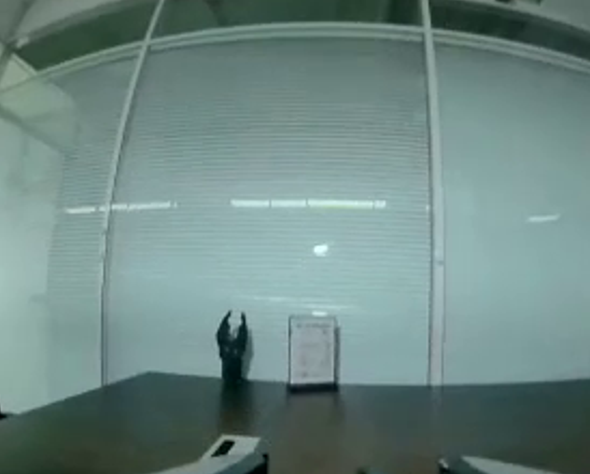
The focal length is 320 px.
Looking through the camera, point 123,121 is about 1.38 m away.
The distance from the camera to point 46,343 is 1.23 m.
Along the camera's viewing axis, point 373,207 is 1.14 m out.
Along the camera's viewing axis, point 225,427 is 0.61 m out.
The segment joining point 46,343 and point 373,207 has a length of 1.48 m.
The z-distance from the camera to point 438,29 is 1.29 m.
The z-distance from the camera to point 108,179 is 1.33 m.
